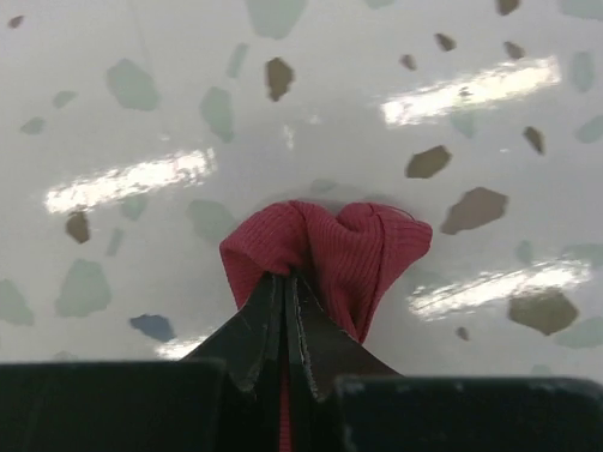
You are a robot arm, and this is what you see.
The distance from the camera to the spot at pixel (297, 181) is 0.15 m.
A string stretched from the spot at pixel (16, 337) to the spot at pixel (458, 36) would measure 0.18 m.
Depth-wise, of the spot at pixel (458, 36) and the spot at pixel (16, 337), the nearer is the spot at pixel (458, 36).
The spot at pixel (267, 281) and the spot at pixel (351, 270) sit about 0.03 m from each other.
In camera coordinates, the spot at pixel (337, 301) has a depth of 0.15 m.
